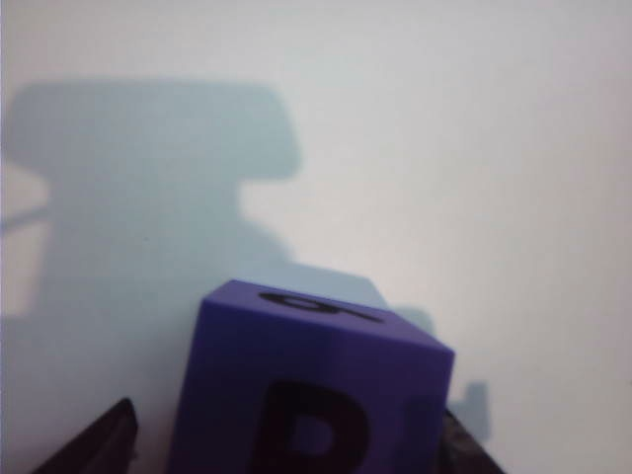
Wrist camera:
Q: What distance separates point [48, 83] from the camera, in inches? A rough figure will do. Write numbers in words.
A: Five inches.
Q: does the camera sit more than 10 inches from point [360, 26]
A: No.
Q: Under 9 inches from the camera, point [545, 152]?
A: Yes.
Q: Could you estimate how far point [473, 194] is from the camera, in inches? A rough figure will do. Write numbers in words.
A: Five inches.
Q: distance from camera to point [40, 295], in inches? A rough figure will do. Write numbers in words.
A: Five inches.
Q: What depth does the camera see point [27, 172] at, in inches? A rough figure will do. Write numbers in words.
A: Five inches.
